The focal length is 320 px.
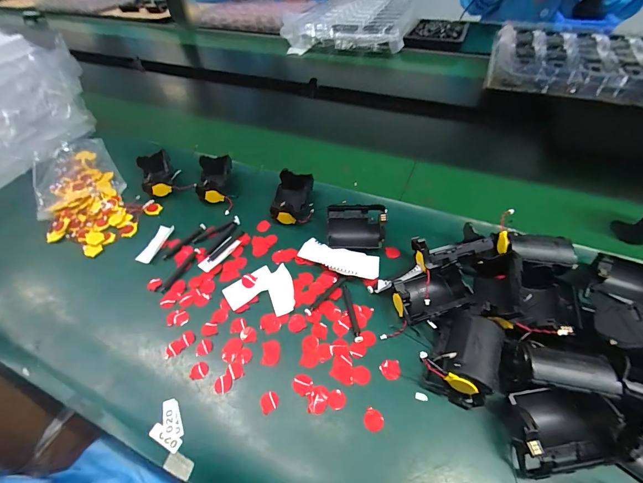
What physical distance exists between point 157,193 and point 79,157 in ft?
0.673

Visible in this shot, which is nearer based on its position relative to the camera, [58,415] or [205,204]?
[205,204]

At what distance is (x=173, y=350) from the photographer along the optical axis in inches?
12.37

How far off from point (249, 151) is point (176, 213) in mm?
303

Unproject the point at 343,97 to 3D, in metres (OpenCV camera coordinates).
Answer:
(0.049, -0.313, 0.687)

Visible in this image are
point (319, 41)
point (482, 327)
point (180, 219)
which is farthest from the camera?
point (319, 41)

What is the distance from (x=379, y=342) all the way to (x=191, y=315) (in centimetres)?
20.0

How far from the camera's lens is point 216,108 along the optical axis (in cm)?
82.4

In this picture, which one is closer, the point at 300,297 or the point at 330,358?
the point at 330,358

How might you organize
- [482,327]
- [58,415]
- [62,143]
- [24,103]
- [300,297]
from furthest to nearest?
[58,415]
[62,143]
[24,103]
[300,297]
[482,327]

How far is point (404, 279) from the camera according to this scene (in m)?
0.339

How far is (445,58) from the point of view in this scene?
0.807 metres

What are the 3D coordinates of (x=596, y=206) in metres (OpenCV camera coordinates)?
(0.365, -0.046, 0.420)

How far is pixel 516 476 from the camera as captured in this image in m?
0.240

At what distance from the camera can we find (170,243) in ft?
1.329

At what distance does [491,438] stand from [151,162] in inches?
21.26

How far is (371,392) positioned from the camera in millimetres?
282

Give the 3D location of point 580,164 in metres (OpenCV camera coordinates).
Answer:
(0.428, -0.127, 0.521)

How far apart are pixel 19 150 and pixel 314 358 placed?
605mm

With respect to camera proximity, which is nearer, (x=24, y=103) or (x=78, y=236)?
(x=78, y=236)

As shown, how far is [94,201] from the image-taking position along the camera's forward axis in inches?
17.81

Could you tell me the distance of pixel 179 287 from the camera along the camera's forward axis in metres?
0.362

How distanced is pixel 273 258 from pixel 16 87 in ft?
1.632
